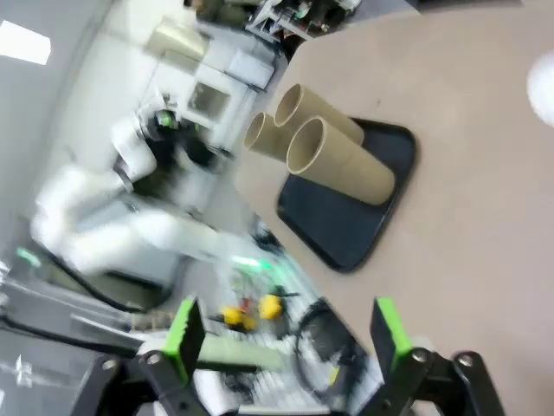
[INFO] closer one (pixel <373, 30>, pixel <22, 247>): pixel <373, 30>
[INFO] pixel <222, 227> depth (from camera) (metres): 3.45
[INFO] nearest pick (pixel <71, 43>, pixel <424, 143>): pixel <424, 143>
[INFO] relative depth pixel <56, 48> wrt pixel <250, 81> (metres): -1.56
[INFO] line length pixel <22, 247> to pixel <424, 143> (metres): 4.81
